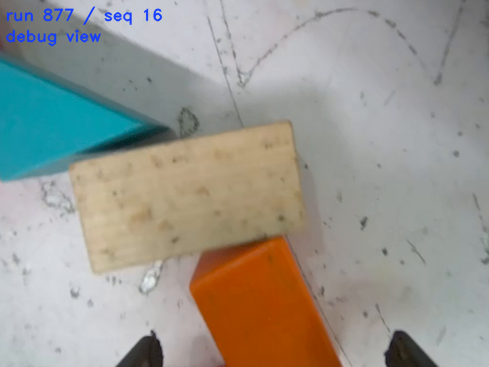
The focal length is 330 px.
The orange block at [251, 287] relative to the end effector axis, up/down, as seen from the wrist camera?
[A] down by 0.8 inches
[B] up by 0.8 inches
B
